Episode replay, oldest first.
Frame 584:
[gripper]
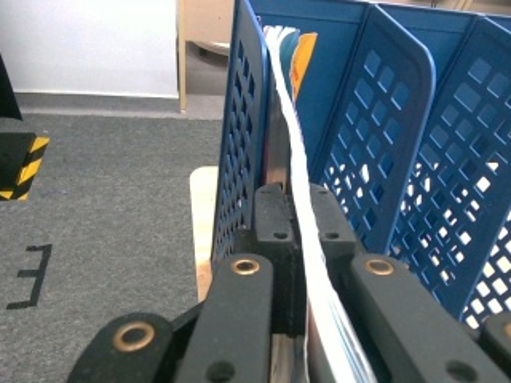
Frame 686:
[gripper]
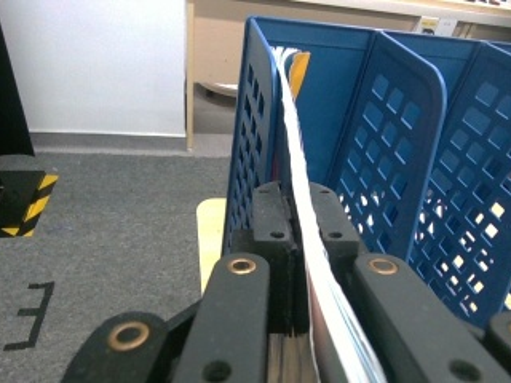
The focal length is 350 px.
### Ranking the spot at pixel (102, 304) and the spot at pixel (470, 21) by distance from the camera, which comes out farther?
spot at pixel (470, 21)

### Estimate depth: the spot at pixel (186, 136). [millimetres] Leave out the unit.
1590

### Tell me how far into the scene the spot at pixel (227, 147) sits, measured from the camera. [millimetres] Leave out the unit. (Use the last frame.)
1688

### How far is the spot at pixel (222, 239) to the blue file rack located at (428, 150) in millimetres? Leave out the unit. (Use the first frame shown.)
184

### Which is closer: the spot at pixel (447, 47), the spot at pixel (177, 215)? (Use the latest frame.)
spot at pixel (447, 47)

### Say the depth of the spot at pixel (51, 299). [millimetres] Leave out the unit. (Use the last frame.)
965

